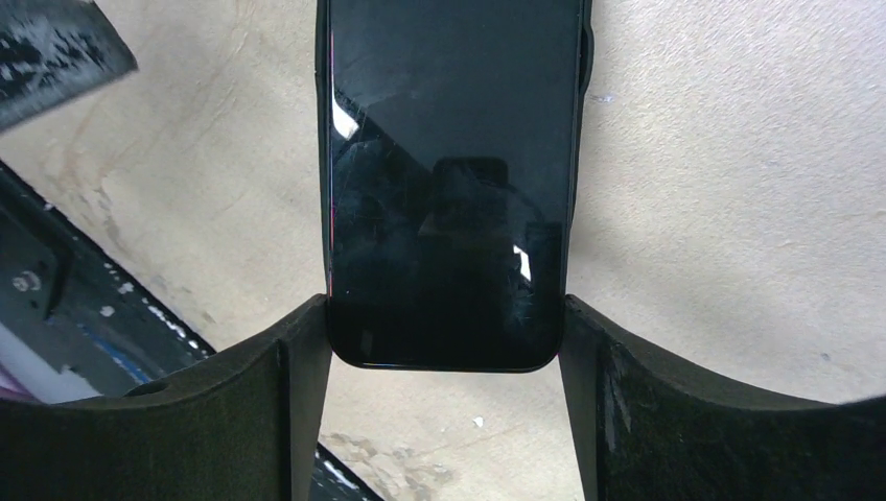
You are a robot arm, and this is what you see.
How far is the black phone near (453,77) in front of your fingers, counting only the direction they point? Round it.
The along-axis distance from the fingertips to the black phone near (453,77) works out to 4 centimetres.
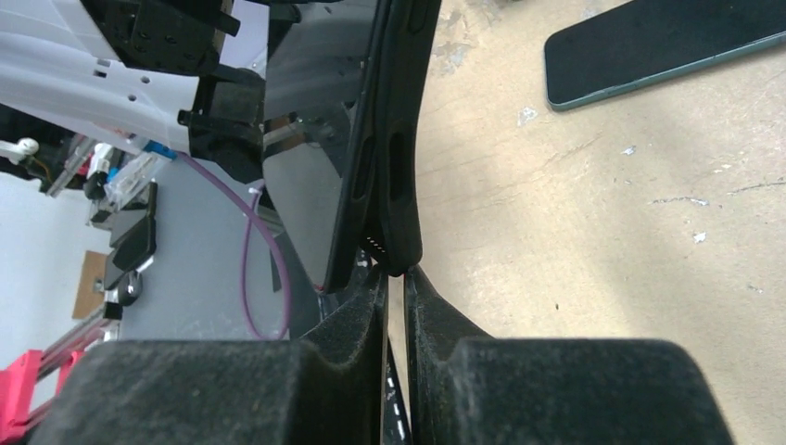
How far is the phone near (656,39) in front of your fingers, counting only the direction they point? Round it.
The along-axis distance from the fingertips to the phone near (656,39) works out to 19 centimetres.
